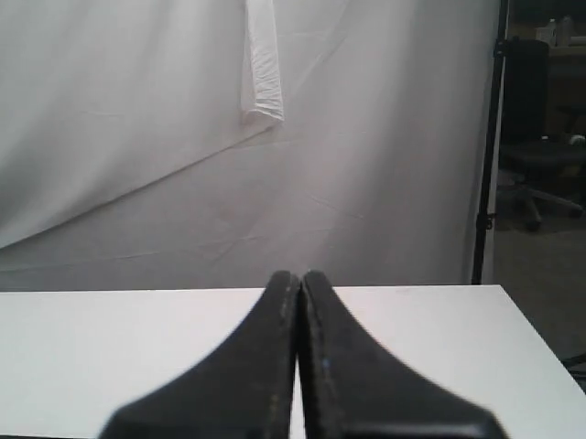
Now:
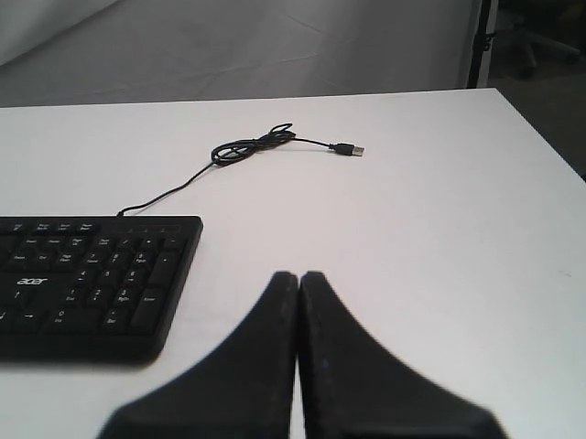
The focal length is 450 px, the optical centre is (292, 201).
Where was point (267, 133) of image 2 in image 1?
hidden
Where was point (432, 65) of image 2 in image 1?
[439, 239]
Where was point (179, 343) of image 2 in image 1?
out of view
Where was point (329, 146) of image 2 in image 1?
hidden
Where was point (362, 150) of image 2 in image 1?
hidden
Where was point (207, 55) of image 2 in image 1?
[228, 226]
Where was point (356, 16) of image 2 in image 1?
[365, 196]
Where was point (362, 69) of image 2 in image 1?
[372, 241]
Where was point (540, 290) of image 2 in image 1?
out of view
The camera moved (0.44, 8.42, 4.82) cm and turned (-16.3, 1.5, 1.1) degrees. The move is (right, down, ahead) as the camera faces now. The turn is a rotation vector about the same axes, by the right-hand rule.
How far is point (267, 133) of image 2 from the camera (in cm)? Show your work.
Match in image 1: hidden, so can't triangulate
Estimated depth ≈ 54.1 cm
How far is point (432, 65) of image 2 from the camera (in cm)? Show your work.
Match in image 1: (439, 239)
Lens distortion: small
With the camera's turn undone = (439, 239) rotated by (16.3, -1.5, -1.1) degrees = (428, 107)
Disparity in y = 107 − 65 = 42 px
Pixels from centre = 107 − 201 = -94 px
Depth = (focal length × move down − pixels from centre × move ahead) / disparity = (450 × 8.42 − (-94) × 4.82) / 42 = (3789 − (-453.08)) / 42 = 4242.08 / 42 = 101.0 cm
